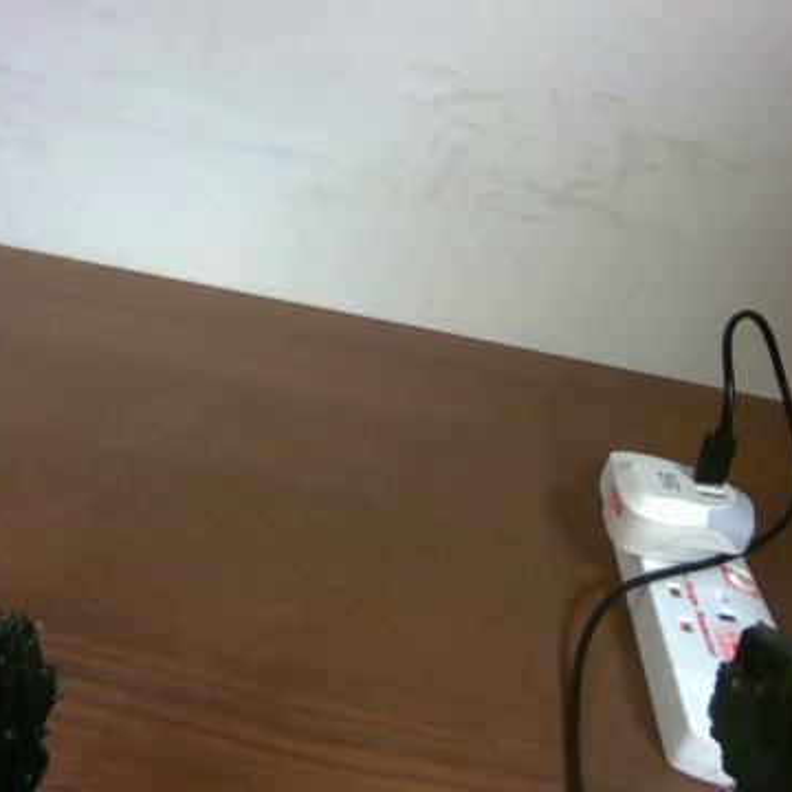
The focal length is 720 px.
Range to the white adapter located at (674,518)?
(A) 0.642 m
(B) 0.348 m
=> B
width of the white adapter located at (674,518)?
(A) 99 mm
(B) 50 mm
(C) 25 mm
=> B
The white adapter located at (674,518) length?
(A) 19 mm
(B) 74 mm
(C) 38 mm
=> B
